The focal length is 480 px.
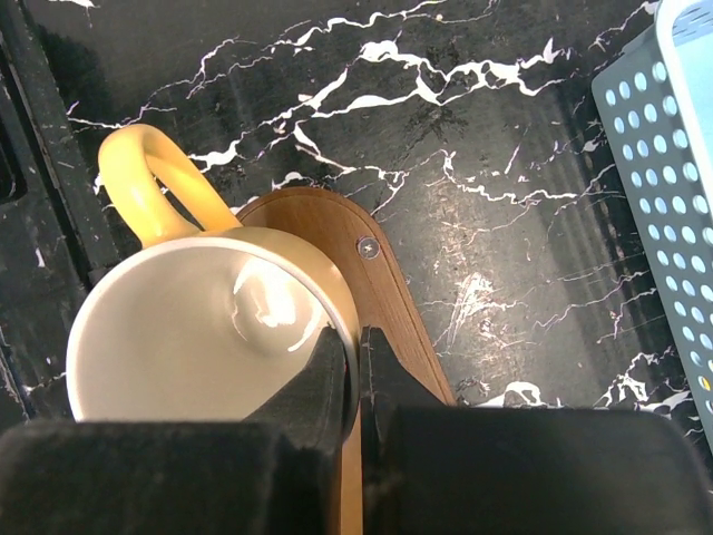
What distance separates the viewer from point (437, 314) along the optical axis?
286 mm

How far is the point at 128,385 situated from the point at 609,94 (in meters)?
0.258

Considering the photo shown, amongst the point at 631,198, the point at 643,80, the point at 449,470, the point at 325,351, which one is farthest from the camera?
the point at 631,198

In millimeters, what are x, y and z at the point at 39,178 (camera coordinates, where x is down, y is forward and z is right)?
(-53, 292, -191)

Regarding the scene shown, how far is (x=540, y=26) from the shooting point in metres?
0.268

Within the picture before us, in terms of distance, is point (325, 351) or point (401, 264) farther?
point (401, 264)

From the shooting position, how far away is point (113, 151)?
13.3 cm

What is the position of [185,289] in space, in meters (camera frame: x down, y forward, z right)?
(0.007, 0.162, -0.057)

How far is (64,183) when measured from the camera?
29.1 cm

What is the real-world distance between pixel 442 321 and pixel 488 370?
0.041m

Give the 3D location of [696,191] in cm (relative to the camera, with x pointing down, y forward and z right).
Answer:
(-3.3, 20.3, 14.6)

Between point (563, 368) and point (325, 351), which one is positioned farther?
point (563, 368)

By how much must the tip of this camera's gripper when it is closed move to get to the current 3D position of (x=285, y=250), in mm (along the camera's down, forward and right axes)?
(-25, -12, -20)

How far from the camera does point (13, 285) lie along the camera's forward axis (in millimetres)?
298

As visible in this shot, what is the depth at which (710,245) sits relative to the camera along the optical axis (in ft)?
0.681

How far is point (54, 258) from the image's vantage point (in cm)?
29.7

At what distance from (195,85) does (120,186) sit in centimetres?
17.3

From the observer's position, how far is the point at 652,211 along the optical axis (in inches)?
9.70

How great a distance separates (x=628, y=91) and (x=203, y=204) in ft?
0.678

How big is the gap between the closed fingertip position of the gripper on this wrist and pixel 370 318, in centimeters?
11.1

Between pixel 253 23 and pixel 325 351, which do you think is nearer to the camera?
pixel 325 351

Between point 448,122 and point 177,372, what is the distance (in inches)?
7.81

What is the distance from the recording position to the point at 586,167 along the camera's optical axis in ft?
0.899

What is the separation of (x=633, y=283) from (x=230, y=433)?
29.9 centimetres

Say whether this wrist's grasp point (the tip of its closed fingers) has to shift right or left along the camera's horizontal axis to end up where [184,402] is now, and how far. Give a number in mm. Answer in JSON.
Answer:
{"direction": "left", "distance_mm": 57}

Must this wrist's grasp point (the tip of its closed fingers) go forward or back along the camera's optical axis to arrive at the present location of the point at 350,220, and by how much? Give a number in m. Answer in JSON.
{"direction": "forward", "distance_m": 0.106}

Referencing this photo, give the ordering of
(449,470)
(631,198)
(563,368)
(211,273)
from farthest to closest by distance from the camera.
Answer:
(563,368) → (631,198) → (211,273) → (449,470)
